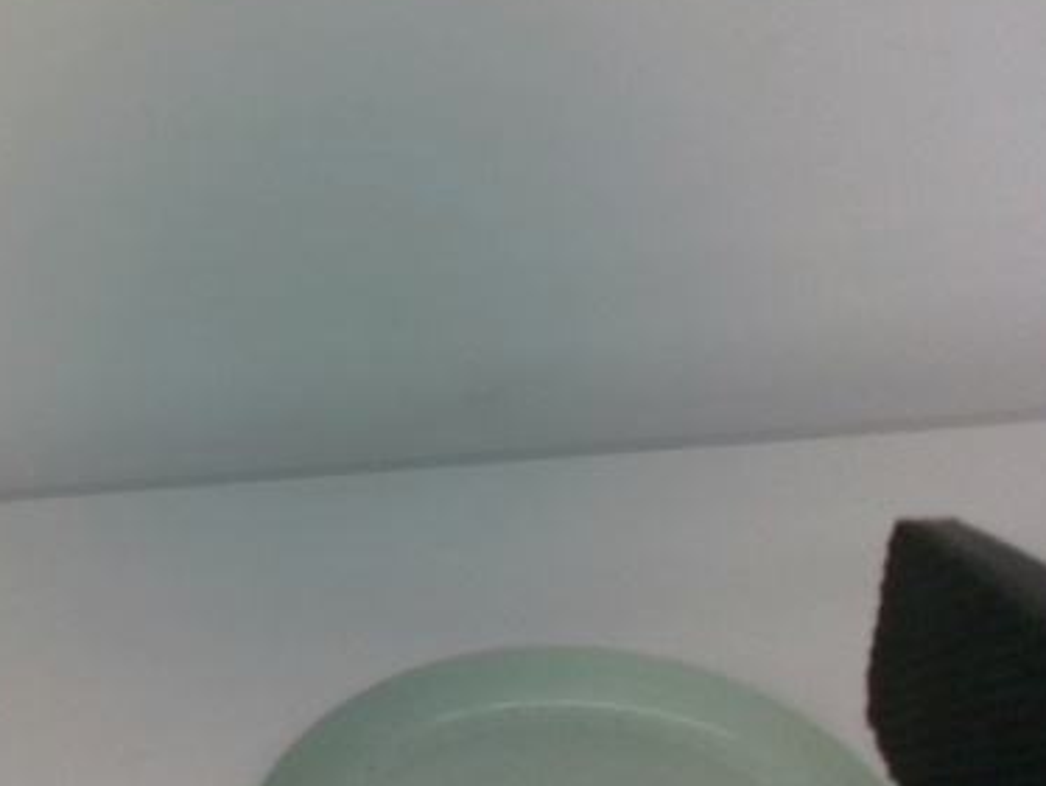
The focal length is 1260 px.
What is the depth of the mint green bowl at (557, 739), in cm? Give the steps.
True span ≈ 16.6 cm
Edges: (300, 739), (834, 739)
Apparent span = 834 − 300 = 534 px
Distance = focal length × true span / apparent span = 1260 × 16.6 / 534 = 39.2 cm
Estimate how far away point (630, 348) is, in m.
0.62
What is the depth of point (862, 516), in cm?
52.5
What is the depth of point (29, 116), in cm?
57.5
